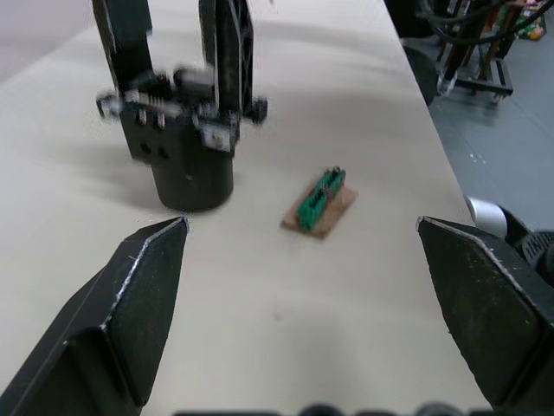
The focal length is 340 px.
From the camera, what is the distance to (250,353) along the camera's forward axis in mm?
144

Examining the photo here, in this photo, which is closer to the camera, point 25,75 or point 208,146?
point 208,146

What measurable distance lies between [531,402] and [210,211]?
0.172m

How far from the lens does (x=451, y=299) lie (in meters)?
0.084

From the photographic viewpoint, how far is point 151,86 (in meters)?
0.180

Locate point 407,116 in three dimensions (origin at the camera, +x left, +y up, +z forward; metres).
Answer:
(-0.116, 0.080, 0.303)

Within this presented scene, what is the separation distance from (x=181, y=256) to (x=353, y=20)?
0.515m

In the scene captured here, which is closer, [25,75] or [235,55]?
[235,55]

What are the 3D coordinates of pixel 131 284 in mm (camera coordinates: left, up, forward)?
(28, -15, 65)

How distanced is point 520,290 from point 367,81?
32.8 centimetres

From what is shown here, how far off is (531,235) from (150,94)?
279mm

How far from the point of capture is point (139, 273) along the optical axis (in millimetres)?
69

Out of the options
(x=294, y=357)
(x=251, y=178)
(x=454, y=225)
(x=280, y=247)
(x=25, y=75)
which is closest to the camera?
(x=454, y=225)

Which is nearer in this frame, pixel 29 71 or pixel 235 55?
pixel 235 55

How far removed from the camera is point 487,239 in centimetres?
7.5

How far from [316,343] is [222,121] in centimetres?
11.0

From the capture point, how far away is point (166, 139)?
0.161m

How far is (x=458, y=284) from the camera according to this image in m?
0.080

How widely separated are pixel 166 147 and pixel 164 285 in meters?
0.097

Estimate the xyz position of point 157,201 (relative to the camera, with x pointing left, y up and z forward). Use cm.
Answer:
(7.4, 0.3, 21.0)

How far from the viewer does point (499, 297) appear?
6.6 cm

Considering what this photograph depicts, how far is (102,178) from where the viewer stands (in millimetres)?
220

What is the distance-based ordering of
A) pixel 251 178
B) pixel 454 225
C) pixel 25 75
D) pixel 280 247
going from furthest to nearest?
pixel 25 75 → pixel 251 178 → pixel 280 247 → pixel 454 225
